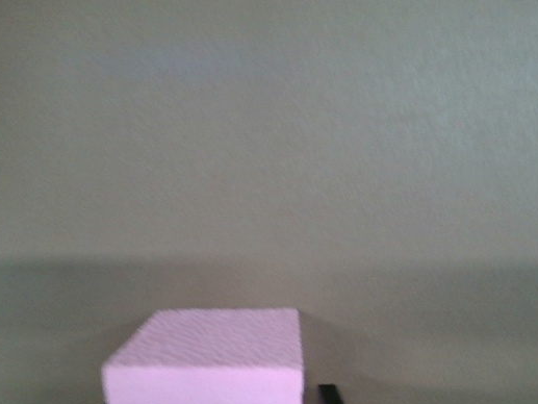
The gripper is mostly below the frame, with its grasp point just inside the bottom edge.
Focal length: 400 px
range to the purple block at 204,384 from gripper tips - 4.9 cm.
